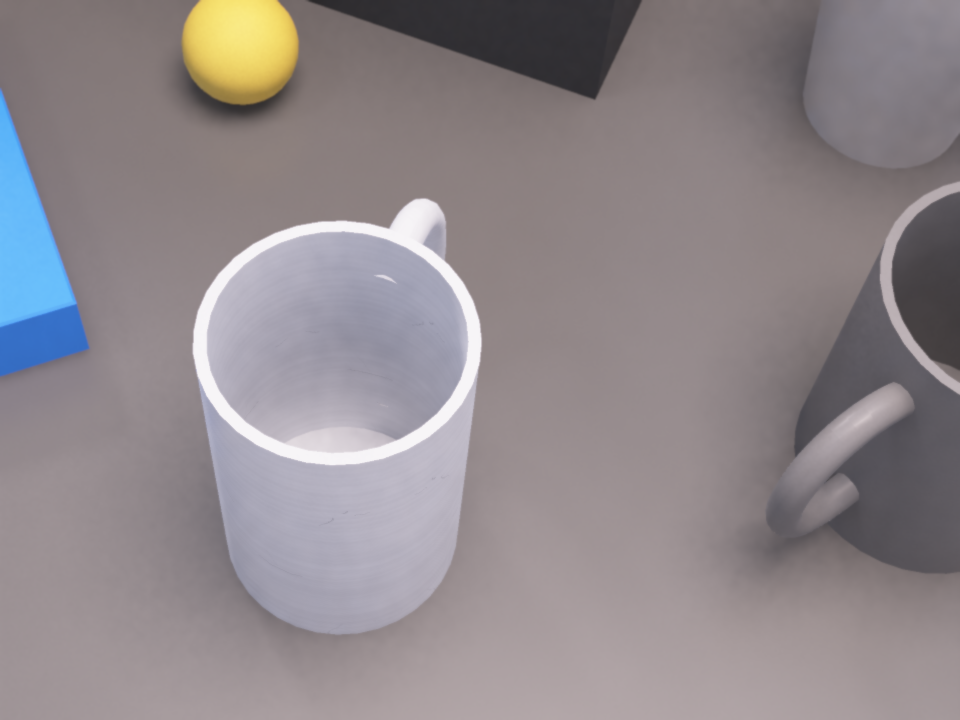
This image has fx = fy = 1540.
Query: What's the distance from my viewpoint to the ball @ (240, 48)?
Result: approximately 0.511 m
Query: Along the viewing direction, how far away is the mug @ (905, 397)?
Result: approximately 0.402 m
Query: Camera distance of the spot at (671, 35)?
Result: approximately 0.573 m
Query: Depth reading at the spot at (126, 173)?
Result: approximately 0.524 m
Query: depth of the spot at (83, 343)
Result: approximately 0.483 m
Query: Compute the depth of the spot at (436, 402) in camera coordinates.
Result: approximately 0.433 m
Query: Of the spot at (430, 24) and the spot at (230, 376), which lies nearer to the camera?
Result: the spot at (230, 376)
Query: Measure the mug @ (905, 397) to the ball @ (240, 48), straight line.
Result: approximately 0.247 m
